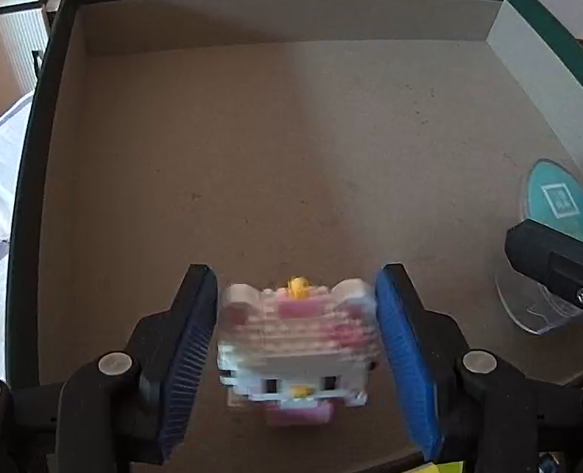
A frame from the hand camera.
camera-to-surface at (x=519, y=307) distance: 17.5 centimetres.
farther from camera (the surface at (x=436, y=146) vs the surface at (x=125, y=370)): The surface at (x=436, y=146).
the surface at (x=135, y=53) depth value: 23.0 centimetres.
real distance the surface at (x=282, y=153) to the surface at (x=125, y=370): 14.9 centimetres.
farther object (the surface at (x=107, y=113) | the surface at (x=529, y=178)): The surface at (x=107, y=113).
